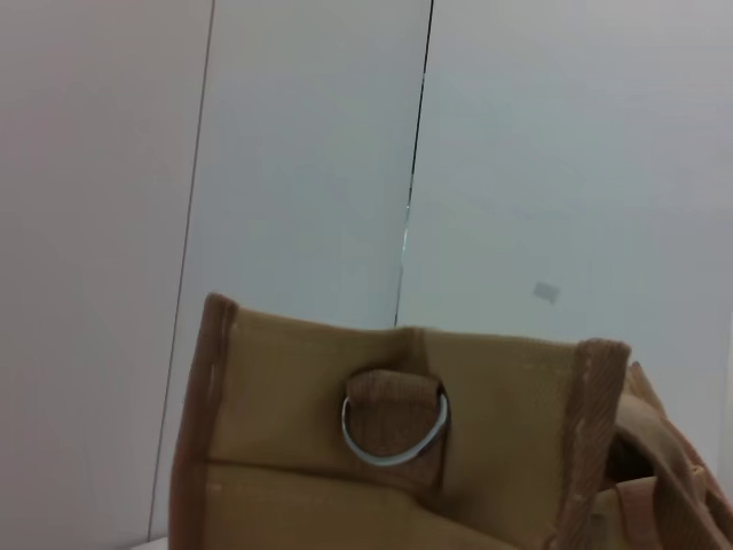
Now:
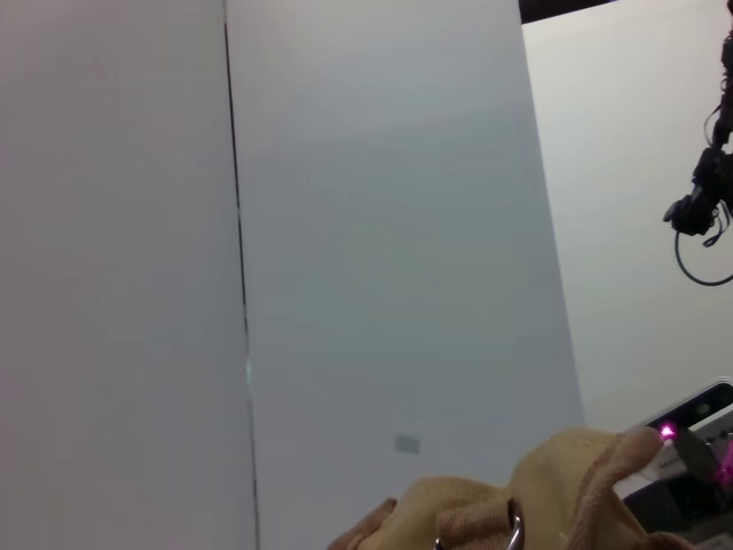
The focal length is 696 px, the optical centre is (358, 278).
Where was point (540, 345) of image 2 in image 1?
[706, 223]
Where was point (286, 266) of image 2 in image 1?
[464, 104]
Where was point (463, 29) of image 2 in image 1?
out of view
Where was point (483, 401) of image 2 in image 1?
[631, 267]
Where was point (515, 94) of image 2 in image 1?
out of view
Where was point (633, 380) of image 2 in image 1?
out of view
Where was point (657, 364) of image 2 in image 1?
out of view
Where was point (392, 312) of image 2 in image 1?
[559, 165]
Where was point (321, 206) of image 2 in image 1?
[511, 48]
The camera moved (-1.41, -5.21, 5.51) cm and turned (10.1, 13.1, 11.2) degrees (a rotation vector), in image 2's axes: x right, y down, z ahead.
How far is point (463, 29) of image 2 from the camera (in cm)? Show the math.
Same point in image 1: out of view, so can't triangulate
Depth by eye ≈ 93.2 cm
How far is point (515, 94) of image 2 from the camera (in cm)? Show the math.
Same point in image 1: out of view, so can't triangulate
Depth by eye ≈ 90.2 cm
